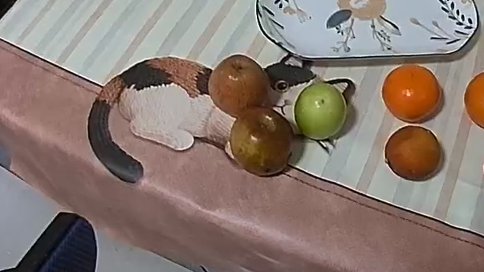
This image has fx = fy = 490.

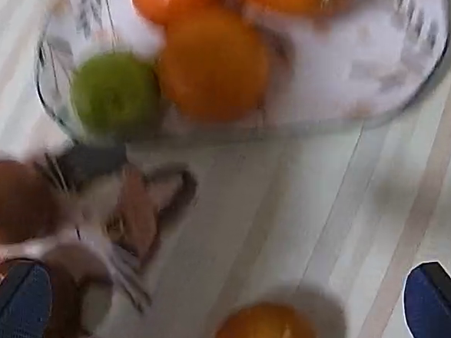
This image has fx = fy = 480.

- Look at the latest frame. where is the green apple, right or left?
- left
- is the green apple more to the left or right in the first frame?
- right
